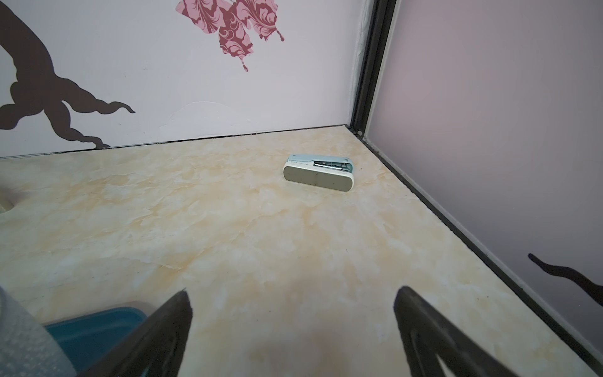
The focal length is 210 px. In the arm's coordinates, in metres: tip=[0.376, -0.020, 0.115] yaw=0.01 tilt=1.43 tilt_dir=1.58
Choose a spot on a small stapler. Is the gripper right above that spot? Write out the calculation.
Small stapler: at (318, 173)
Where the gripper would land: below the image
Error right in the image ≈ 0.034 m
Error up in the image ≈ 0.216 m
Image right, in the arm's axes = (cos(yaw), sin(yaw)) = (cos(0.01), sin(0.01)) = (1.000, 0.010)
Image up, in the arm's axes = (-sin(yaw), cos(yaw)) = (-0.010, 1.000)
Move = error right × image right + error up × image up = 0.034 × (1.000, 0.010) + 0.216 × (-0.010, 1.000) = (0.032, 0.216) m
Target = tip + move = (0.376, -0.020) + (0.032, 0.216) = (0.408, 0.196) m
Length of the move = √(0.032² + 0.216²) = 0.218 m
Lined up (within 0.02 m)? 0.218 ≥ 0.02, so no
